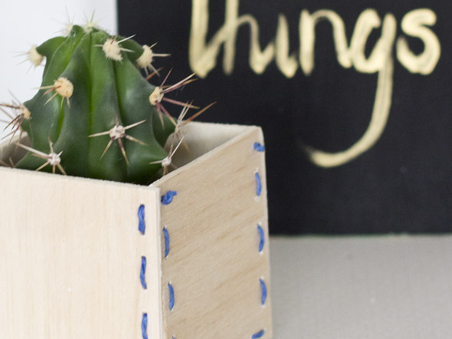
Query: How far is the green plant located at column 98, row 110 from me, looking through this camera? Answer in cm.
Result: 61.8
Query: What gripper opening do I need for the green plant located at column 98, row 110? Answer in cm.
Result: 6.7
Query: How far into the scene is the wooden planter box, counting from the camera? Answer in cm.
Result: 60.1
Query: Distance of the plywood box side panel located at column 214, row 264 from the lens? Answer in cm.
Result: 62.7
Query: how far between the wooden planter box located at column 109, row 278 and the plywood box side panel located at column 214, row 264
Answer in cm.
Result: 4.8
